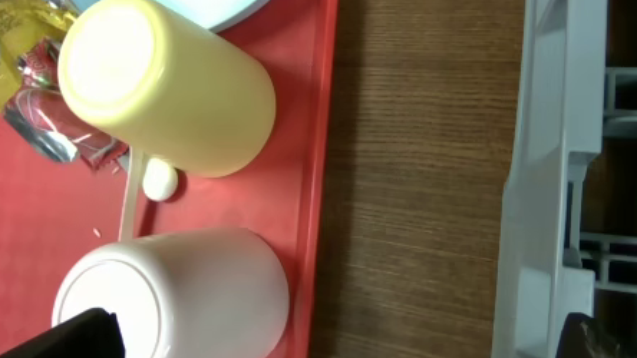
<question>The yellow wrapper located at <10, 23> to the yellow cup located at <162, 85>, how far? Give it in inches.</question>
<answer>5.4 in</answer>
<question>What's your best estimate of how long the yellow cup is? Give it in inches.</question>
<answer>4.0 in</answer>
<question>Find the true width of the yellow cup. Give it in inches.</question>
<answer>2.3 in</answer>
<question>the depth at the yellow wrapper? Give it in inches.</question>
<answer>9.8 in</answer>
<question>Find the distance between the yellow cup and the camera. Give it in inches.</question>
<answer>7.0 in</answer>
